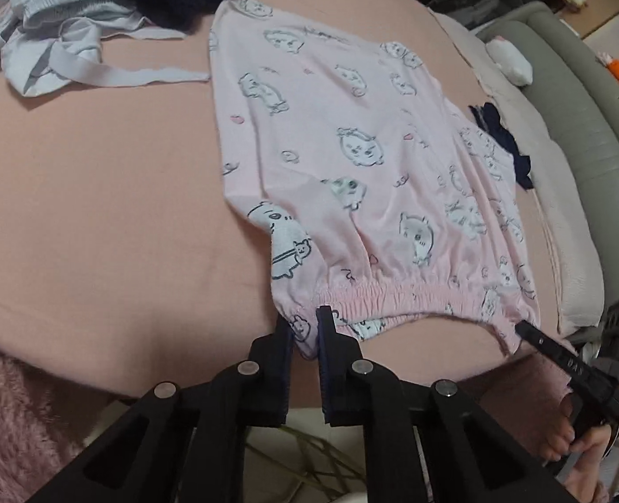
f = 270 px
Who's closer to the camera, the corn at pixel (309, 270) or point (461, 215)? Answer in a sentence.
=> I'd need a view that shows the corn, and this one doesn't.
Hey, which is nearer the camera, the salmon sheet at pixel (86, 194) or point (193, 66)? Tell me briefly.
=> The salmon sheet at pixel (86, 194), I think.
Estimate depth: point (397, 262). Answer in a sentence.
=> Its depth is about 0.161 metres.
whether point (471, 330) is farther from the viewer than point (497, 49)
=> No
